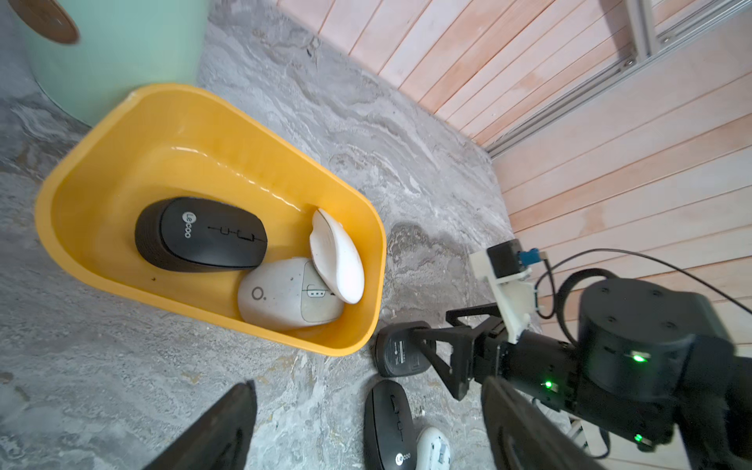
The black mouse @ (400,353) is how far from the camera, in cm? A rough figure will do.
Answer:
About 31 cm
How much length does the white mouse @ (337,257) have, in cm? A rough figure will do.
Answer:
About 10 cm
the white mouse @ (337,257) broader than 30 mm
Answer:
Yep
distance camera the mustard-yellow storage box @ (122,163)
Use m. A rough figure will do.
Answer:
About 0.20 m
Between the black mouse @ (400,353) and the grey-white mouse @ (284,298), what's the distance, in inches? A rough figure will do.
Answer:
About 6 in
